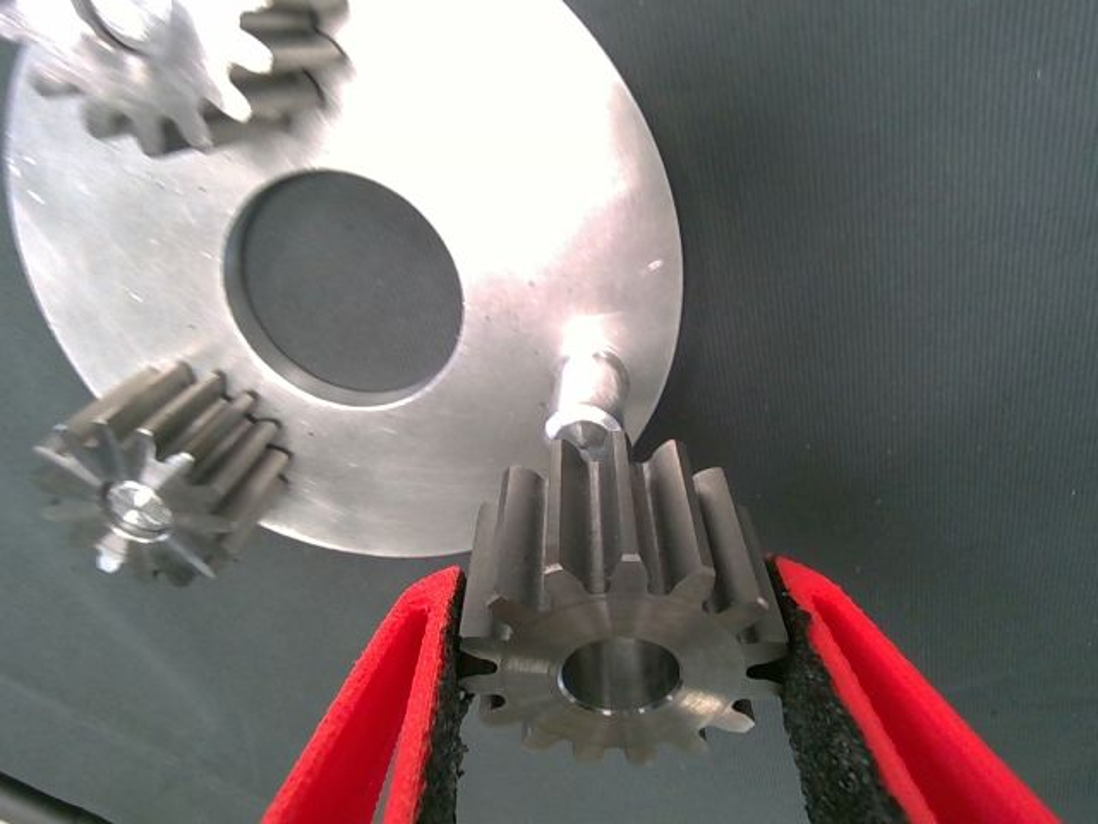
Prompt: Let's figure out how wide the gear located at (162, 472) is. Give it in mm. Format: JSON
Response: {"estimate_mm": 38}

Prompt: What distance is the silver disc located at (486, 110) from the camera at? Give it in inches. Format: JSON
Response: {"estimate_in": 4.5}

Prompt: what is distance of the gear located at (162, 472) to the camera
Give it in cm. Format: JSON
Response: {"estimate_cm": 12.4}

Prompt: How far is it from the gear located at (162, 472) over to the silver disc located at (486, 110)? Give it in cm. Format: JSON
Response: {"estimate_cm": 8.9}

